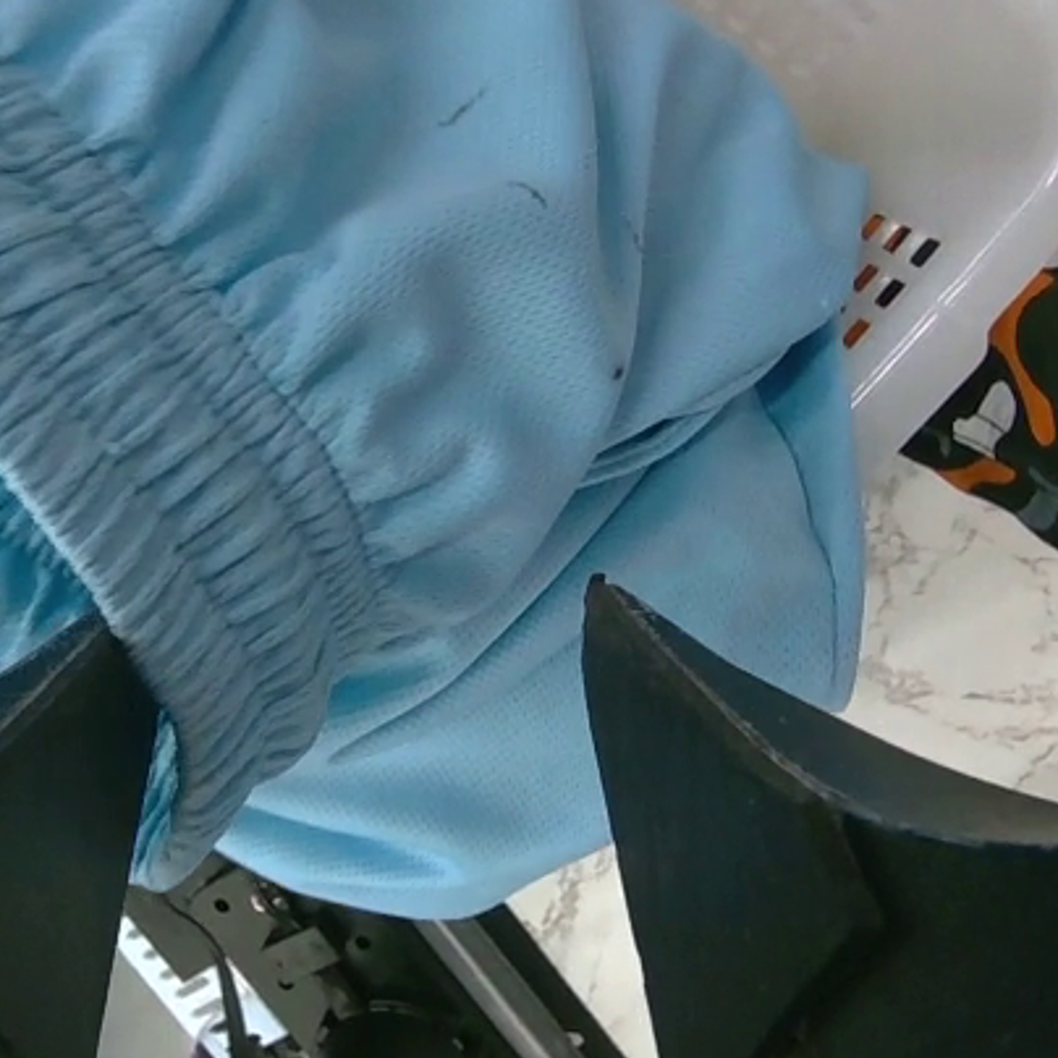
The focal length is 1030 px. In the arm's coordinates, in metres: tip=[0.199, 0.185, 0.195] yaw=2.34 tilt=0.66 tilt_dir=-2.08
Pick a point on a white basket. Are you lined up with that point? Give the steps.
White basket: at (946, 37)
Where the gripper would land, going straight down: (372, 608)
Gap right in the image ≈ 0.095 m
Gap up in the image ≈ 0.089 m
Image right, in the arm's axes = (cos(yaw), sin(yaw)) = (cos(2.34), sin(2.34)) = (-0.696, 0.718)
Image up, in the arm's axes = (-sin(yaw), cos(yaw)) = (-0.718, -0.696)
Move = gap right · image right + gap up · image up = 0.095 · (-0.696, 0.718) + 0.089 · (-0.718, -0.696) = (-0.130, 0.006) m
Goal = tip + move = (0.199, 0.185) + (-0.130, 0.006) = (0.069, 0.191) m
Distance to move = √((-0.130)² + 0.006²) = 0.130 m
Lined up (within 0.02 m)? 0.130 ≥ 0.02, so no
